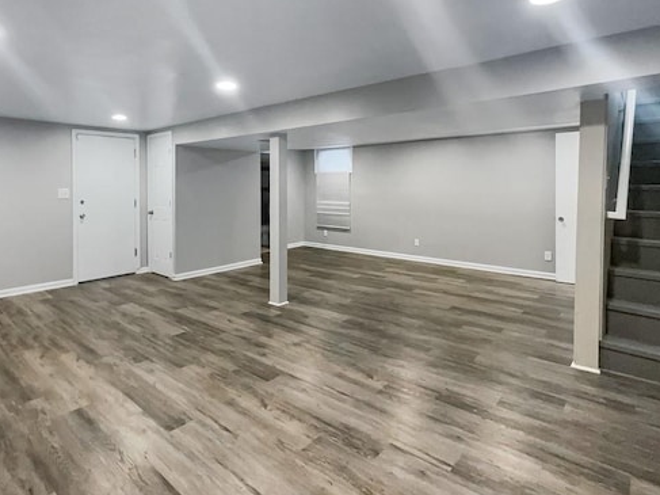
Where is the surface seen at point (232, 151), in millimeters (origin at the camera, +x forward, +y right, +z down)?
(6400, -1645, -1613)

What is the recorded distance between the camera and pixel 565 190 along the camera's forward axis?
566 cm

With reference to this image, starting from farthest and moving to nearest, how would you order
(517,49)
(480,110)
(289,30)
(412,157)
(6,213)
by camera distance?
(412,157) → (6,213) → (480,110) → (517,49) → (289,30)

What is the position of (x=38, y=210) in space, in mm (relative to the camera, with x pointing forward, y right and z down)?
(4958, -3932, -496)

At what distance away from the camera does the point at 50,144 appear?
500cm

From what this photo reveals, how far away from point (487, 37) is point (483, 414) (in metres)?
2.29

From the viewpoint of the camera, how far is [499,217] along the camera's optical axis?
6.42m

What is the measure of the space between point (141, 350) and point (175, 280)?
258 centimetres

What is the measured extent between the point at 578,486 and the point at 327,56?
2.80 meters

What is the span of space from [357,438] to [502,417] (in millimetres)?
932

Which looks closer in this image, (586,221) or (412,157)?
(586,221)

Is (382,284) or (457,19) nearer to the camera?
(457,19)

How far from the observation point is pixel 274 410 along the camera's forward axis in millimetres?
2492

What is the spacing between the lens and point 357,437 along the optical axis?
226 centimetres

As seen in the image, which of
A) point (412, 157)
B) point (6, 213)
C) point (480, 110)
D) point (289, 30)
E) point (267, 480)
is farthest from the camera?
point (412, 157)

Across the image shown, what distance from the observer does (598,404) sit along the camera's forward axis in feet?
8.82

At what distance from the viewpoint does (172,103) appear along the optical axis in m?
4.05

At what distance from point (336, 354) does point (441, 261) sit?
424 centimetres

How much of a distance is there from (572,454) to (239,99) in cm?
379

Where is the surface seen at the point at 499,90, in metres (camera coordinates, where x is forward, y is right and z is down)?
(2.87, 1.18, -1.12)

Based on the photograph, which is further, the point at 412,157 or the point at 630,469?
the point at 412,157

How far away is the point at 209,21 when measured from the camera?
6.81ft

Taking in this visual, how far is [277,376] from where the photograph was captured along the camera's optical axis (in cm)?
294
